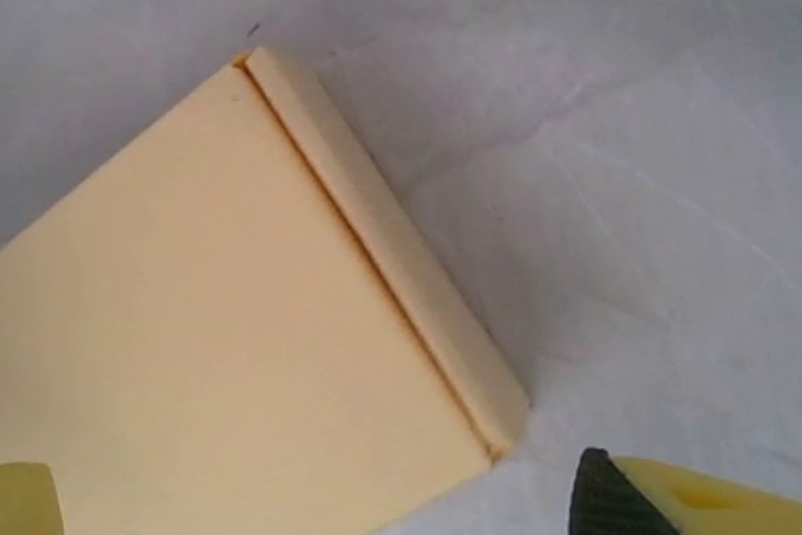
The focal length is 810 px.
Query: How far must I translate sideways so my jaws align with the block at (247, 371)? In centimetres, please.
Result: About 1.5 centimetres left, I think.
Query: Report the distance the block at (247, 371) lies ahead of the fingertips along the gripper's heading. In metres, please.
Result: The block at (247, 371) is 0.076 metres ahead.
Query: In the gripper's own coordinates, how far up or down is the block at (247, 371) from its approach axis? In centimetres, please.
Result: It's 4.1 centimetres down in the gripper's frame.
